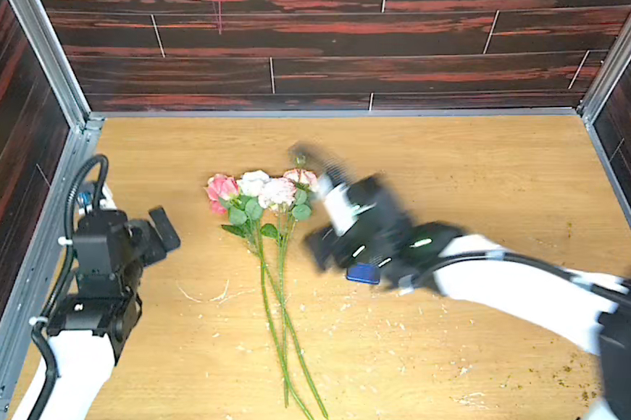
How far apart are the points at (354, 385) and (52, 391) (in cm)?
49.2
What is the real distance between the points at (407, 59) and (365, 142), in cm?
20.1
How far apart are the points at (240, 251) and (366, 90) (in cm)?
46.7
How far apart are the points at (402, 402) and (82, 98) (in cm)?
92.8
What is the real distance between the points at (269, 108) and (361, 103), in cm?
21.6
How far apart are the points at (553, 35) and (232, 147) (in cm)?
70.7
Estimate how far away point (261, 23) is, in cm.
104.5
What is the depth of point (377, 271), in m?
0.680
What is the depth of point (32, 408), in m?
0.478
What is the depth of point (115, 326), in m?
0.585
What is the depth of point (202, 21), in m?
1.041
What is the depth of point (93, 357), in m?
0.539
